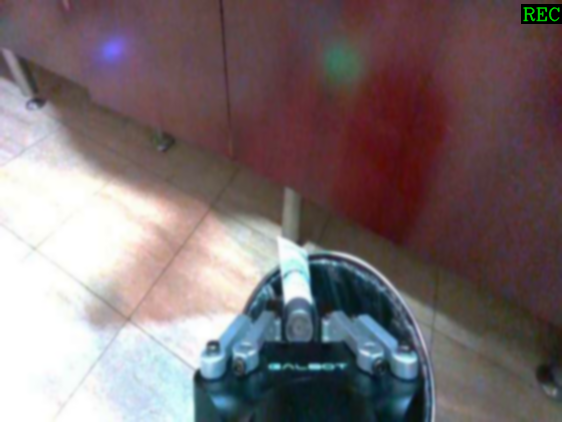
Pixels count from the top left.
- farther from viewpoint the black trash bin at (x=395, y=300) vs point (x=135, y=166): point (x=135, y=166)
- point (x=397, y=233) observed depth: 50.5 centimetres
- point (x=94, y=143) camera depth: 93.6 centimetres
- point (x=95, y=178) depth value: 85.1 centimetres
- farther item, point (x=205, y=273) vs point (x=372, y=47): point (x=205, y=273)
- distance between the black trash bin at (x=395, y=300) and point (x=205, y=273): 47.1 centimetres
